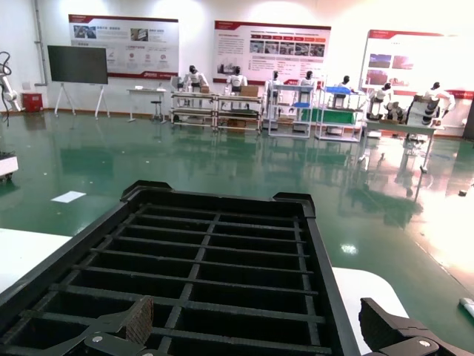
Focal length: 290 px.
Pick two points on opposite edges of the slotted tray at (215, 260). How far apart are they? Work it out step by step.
Actual size ≈ 33.6 cm
Edges: (34, 268), (331, 268)
Apparent size = 331 - 34 = 297 px
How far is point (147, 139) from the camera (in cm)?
521.1
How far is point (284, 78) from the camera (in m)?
6.73
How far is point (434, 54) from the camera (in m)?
5.78
